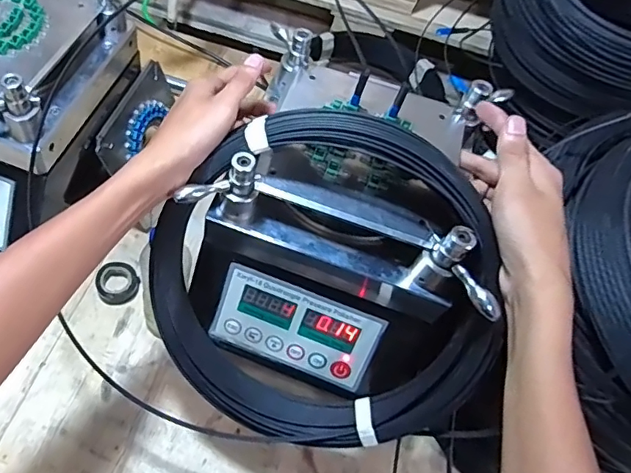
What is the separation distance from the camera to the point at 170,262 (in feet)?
1.522

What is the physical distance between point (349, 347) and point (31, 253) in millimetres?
302

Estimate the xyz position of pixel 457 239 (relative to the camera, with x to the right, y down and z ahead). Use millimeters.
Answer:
(101, 0, 412)

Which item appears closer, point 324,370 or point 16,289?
point 16,289

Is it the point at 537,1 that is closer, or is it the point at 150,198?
the point at 150,198

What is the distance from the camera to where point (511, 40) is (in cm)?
65.5

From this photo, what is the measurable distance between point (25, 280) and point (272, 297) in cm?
23.6

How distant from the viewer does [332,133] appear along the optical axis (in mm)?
405

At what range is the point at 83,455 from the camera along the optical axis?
0.534m

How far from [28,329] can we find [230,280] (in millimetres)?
201

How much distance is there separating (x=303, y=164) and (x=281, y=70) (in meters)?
0.142

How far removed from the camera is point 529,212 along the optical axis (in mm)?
406

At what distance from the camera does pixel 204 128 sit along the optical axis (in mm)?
399

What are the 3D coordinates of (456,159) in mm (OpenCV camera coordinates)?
(123, -73, 496)

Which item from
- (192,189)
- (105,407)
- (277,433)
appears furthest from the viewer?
(105,407)

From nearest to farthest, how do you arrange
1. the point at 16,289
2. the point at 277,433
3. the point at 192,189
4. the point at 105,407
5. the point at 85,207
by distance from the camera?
1. the point at 16,289
2. the point at 85,207
3. the point at 192,189
4. the point at 277,433
5. the point at 105,407

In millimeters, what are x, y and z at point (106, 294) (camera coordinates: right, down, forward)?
(-265, 74, 611)

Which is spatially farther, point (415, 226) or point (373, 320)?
point (373, 320)

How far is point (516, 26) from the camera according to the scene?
641 millimetres

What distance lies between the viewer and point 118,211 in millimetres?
367

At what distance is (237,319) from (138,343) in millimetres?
177

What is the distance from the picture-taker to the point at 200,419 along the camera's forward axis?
1.920 feet

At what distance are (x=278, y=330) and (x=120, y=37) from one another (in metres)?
0.369
